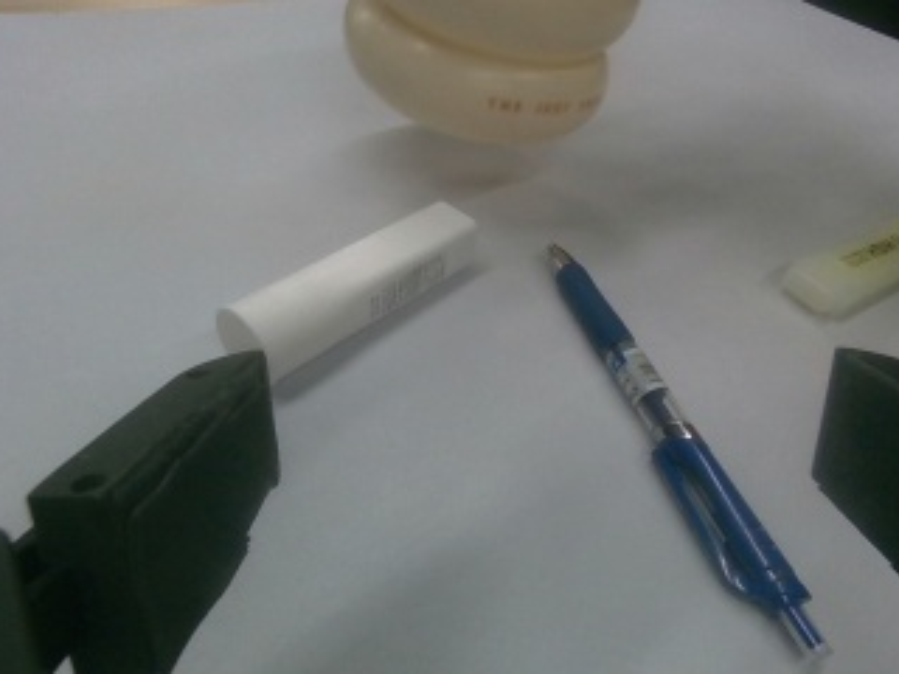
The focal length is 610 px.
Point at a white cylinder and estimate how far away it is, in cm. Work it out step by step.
Pixel: (355, 282)
Opposite edges: (335, 254), (370, 325)
Apparent span = √((370 - 335)² + (325 - 254)²) = 79 px
Real span ≈ 2.4 cm
Distance = focal length × real span / apparent span = 610 × 2.4 / 79 = 18.5 cm
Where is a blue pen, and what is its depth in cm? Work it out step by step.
Pixel: (664, 422)
Opposite edges: (658, 468), (702, 438)
Apparent span = √((702 - 658)² + (468 - 438)²) = 53 px
Real span ≈ 1.5 cm
Distance = focal length × real span / apparent span = 610 × 1.5 / 53 = 17.3 cm
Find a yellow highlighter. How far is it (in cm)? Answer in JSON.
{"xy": [880, 256], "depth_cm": 24.3}
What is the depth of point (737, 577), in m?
0.147
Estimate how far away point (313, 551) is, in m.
0.142
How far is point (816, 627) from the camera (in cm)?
14.5
